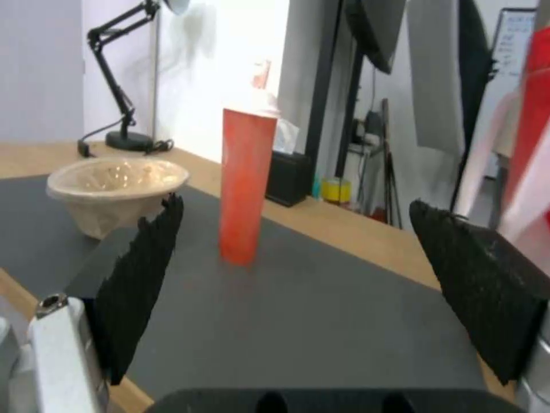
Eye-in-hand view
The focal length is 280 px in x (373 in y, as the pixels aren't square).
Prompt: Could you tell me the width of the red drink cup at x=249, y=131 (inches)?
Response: It measures about 2.5 in.

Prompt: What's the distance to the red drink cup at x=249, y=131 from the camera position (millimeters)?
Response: About 365 mm.

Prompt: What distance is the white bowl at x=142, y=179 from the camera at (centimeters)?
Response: 51.6 cm or so.

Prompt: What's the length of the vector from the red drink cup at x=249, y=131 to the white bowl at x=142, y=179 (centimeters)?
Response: The distance is about 26.5 cm.

